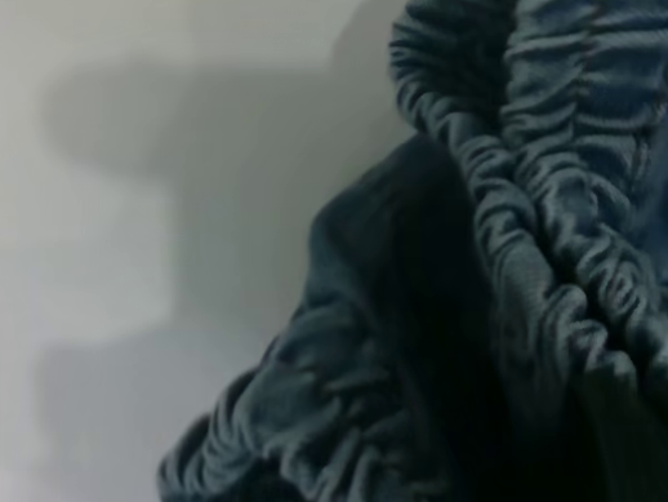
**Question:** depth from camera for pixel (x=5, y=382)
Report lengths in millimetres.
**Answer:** 211 millimetres

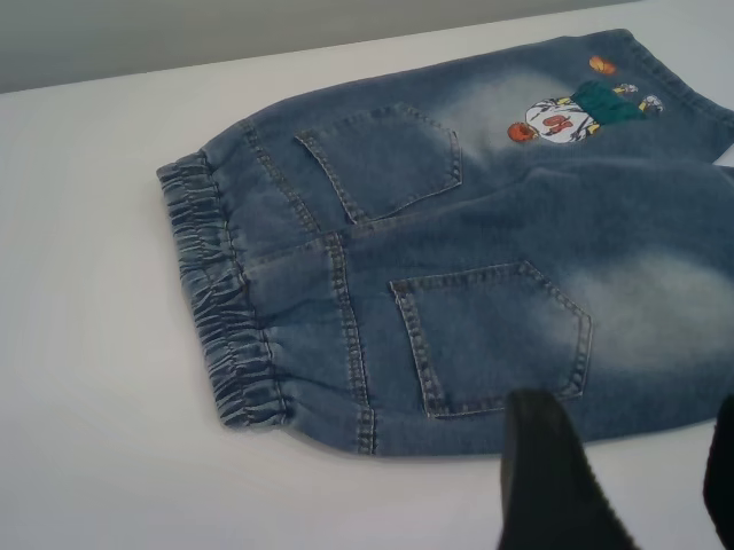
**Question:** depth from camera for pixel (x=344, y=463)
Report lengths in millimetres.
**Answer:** 448 millimetres

